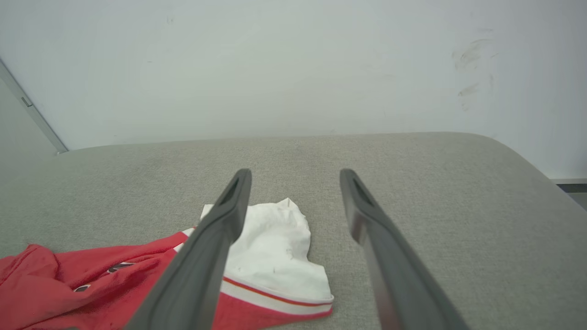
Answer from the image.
Does the camera see the surface at 112,75 from a shorter distance than the surface at 354,63?

No

14 centimeters — is the surface at 452,281 closer than that to the camera?

No

Work out how far the surface at 332,105 is from the camera's viewpoint.

63.9 centimeters.

Please tell me the depth of the surface at 430,118 as seen from the camera.

Close to 62.4 centimeters.

Estimate depth: the surface at 79,115.

About 77.1 centimeters.

